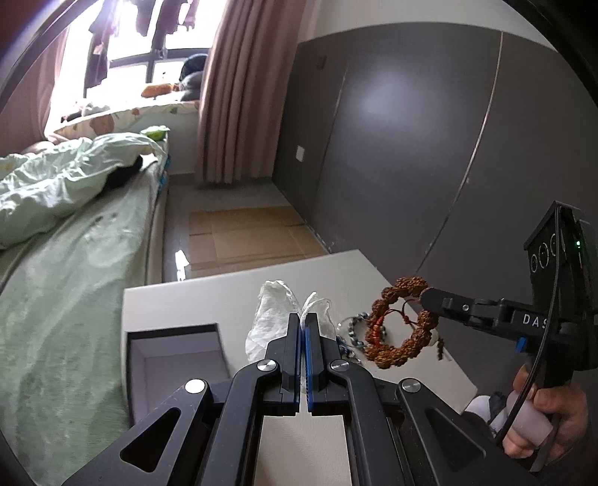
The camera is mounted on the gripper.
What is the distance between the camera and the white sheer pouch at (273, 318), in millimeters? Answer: about 121 mm
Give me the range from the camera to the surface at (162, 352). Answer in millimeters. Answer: about 213 mm
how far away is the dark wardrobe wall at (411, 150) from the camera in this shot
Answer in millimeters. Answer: about 649 mm
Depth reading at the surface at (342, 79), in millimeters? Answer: about 853 mm
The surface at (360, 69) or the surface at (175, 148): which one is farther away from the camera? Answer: the surface at (175, 148)
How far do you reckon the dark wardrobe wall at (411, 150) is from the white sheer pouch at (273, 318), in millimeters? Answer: about 768 mm
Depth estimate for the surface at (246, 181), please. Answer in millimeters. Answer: about 1740 mm
